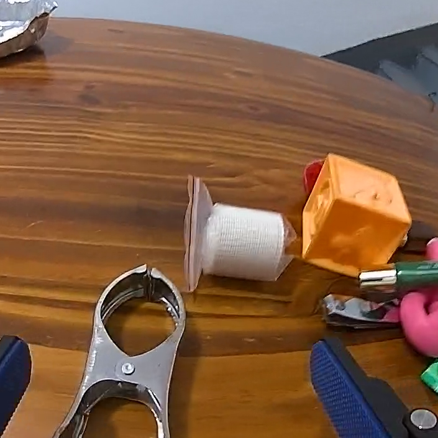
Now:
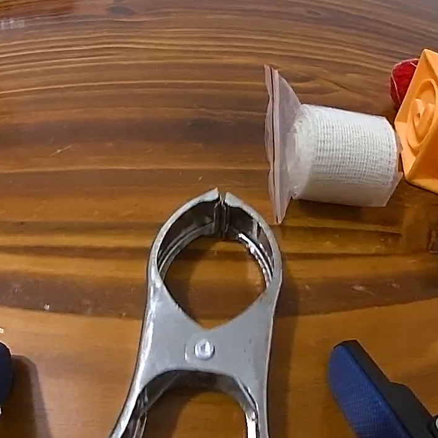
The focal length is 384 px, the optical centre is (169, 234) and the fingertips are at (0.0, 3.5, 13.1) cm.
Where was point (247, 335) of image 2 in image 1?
[157, 361]
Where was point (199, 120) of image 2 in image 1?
[141, 208]
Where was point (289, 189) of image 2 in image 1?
[201, 267]
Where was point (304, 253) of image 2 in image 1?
[208, 313]
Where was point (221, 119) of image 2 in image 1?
[158, 208]
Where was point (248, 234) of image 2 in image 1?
[168, 298]
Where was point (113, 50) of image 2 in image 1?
[79, 138]
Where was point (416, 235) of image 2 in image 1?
[304, 302]
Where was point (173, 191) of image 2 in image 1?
[115, 263]
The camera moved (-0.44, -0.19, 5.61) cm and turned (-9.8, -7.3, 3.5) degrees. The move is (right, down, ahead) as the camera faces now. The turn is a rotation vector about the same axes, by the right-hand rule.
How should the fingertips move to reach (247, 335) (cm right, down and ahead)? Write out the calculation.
Match in image 1: (157, 361)
Lens distortion: too large to triangulate
Depth by eye ≈ 9.8 cm
Right of the camera ≈ 2.1 cm
Down from the camera ≈ 2.7 cm
From the fingertips = (right, down, depth) - fingertips = (2.1, 2.7, 9.8) - (0.0, 3.5, 13.1) = (2.1, -0.8, -3.3) cm
Between the fingers? maybe
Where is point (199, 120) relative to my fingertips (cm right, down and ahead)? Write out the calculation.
Match in image 1: (141, 208)
Lens distortion: too large to triangulate
Depth by eye ≈ 18.6 cm
Right of the camera ≈ 1.5 cm
Down from the camera ≈ -5.7 cm
From the fingertips = (right, down, depth) - fingertips = (1.5, -5.7, 18.6) - (0.0, 3.5, 13.1) = (1.5, -9.2, 5.5) cm
Between the fingers? no
